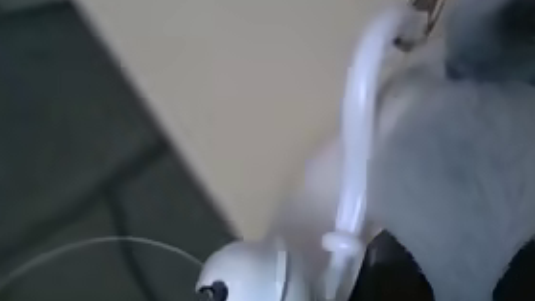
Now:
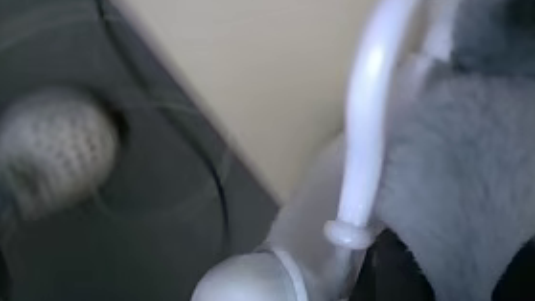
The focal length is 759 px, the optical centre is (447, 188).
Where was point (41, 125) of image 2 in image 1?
out of view
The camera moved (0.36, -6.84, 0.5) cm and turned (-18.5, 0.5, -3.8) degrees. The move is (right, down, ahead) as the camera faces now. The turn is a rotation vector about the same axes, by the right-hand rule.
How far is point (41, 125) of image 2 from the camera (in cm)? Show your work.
Same point in image 1: out of view, so can't triangulate
Estimated depth ≈ 101.4 cm
